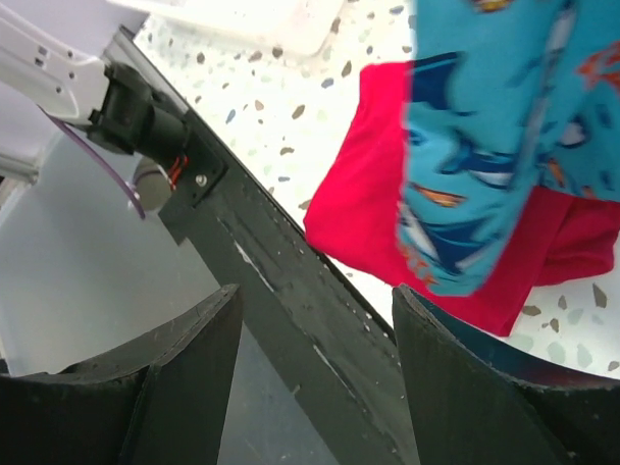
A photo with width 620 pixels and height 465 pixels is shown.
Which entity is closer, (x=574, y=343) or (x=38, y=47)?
(x=574, y=343)

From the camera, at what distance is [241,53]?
0.533 m

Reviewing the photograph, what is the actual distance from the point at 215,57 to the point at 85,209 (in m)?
0.308

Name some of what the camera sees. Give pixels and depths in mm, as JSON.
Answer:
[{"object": "desk", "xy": [291, 122], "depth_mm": 468}, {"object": "red cloth", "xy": [362, 214], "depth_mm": 369}]

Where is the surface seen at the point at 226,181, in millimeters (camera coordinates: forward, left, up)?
(494, 101, 63)

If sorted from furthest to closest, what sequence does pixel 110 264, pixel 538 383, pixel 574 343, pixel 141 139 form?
pixel 110 264 > pixel 141 139 > pixel 574 343 > pixel 538 383

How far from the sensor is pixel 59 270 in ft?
2.048

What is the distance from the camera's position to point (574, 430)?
46 millimetres

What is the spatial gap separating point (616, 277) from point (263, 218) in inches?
12.95

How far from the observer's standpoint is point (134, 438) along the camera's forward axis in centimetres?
6.3

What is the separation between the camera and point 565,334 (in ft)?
0.967

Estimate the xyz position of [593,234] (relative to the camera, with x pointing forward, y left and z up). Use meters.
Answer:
(0.283, -0.206, -0.001)

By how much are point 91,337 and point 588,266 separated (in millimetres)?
586

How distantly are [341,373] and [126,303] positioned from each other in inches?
12.55

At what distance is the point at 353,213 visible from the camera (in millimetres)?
374

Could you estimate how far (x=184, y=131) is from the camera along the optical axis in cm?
52.2

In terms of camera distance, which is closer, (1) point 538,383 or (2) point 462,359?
(1) point 538,383

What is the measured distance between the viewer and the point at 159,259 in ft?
1.708
